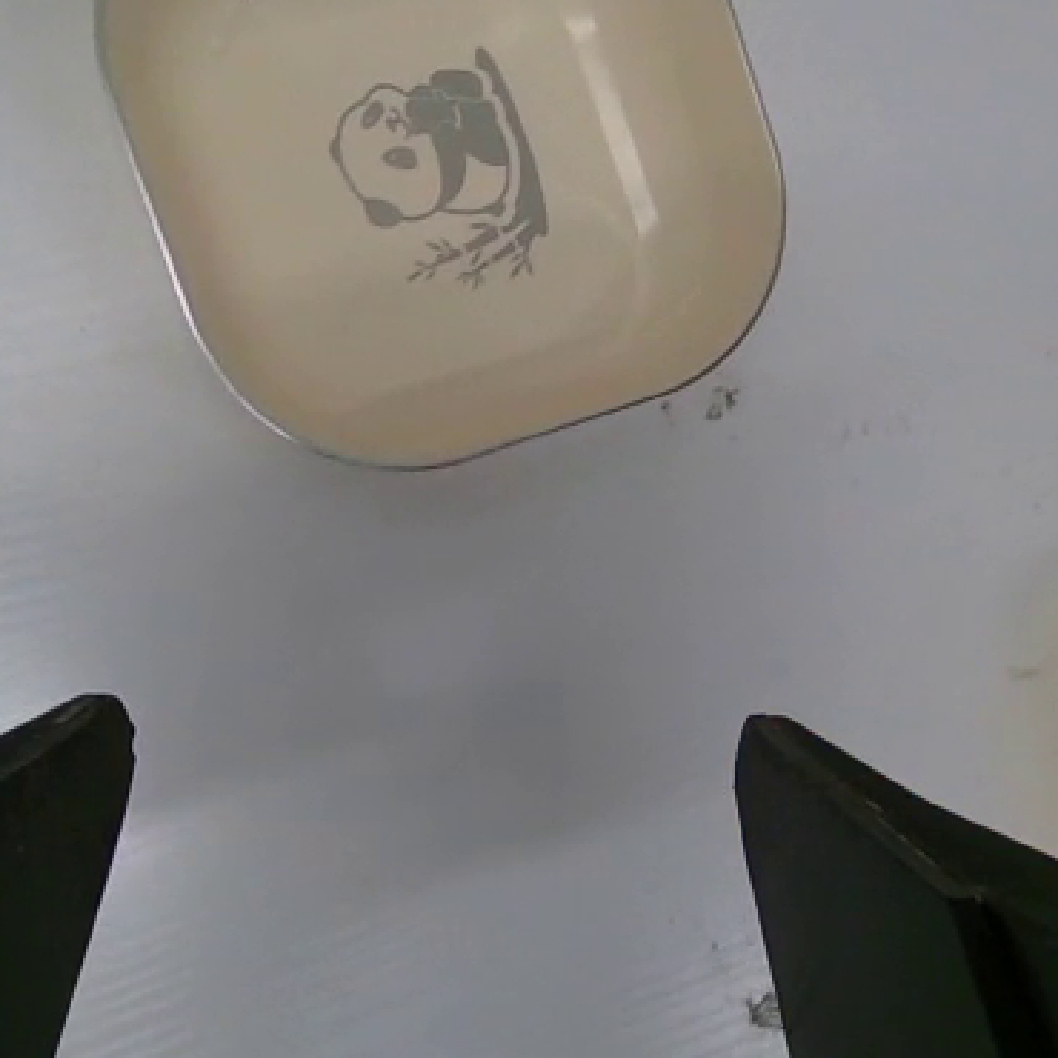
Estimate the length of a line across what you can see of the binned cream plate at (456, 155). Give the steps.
Physical size ≈ 15.7 cm
Edge pixels: (144, 187), (782, 187)
Apparent size = 782 − 144 = 638 px
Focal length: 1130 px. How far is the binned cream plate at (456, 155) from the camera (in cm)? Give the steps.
Distance from the camera = focal length × physical size / apparent size = 1130 × 15.7 / 638 = 27.8 cm
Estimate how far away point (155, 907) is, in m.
0.268
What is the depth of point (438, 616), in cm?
28.2
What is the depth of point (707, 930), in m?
0.298
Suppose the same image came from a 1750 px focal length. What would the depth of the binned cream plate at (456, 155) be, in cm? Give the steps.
Distance from the camera = focal length × physical size / apparent size = 1750 × 15.7 / 638 = 43.1 cm
